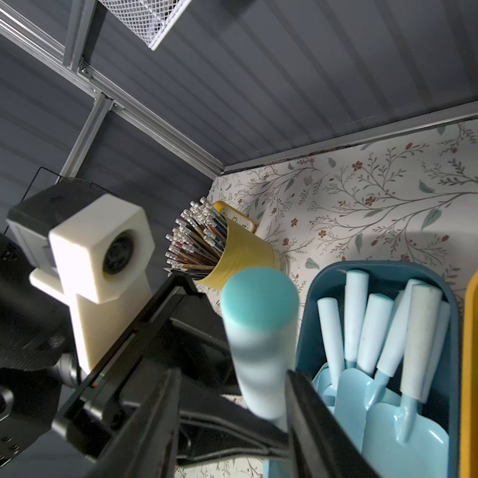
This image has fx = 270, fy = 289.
Question: Would the gripper still be short of the yellow pencil cup seen at (239, 252) after advancing 700 mm in the direction it points?
A. Yes B. No
Answer: B.

Question: Quick one: lateral offset from the jaws to the yellow pencil cup seen at (239, 252)? Roughly is fine.
Answer: Right 4 mm

